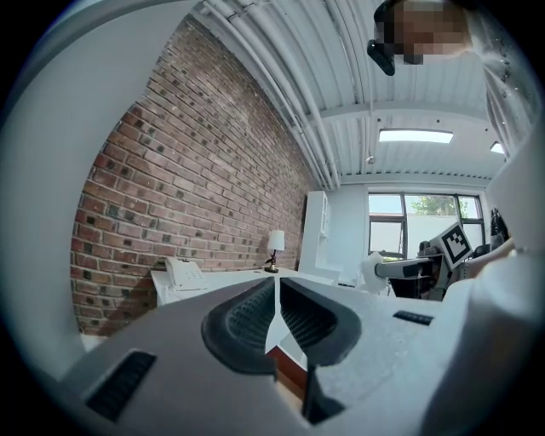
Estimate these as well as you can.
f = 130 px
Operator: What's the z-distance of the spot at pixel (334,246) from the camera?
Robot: 270.3 cm
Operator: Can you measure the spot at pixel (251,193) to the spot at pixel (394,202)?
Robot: 352.2 cm
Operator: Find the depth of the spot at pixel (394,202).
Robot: 253.0 cm
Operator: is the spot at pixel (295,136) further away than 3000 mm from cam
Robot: No
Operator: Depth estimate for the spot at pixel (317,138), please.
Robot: 177.6 cm
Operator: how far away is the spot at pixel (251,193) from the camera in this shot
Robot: 104.0 cm
